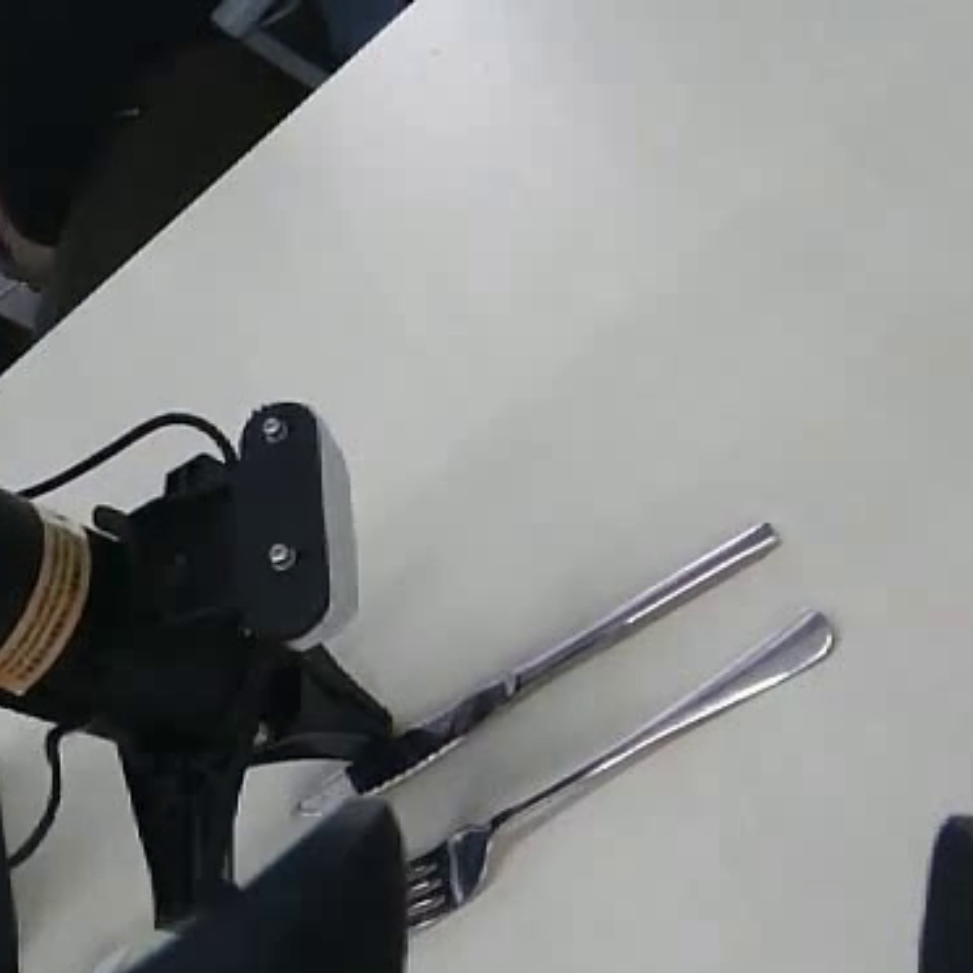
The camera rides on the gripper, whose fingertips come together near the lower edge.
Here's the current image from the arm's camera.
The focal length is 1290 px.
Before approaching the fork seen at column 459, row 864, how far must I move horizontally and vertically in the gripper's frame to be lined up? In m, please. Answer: left: 0.058 metres, then down: 0.171 metres
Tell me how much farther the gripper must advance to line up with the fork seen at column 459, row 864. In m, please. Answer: 0.275 metres
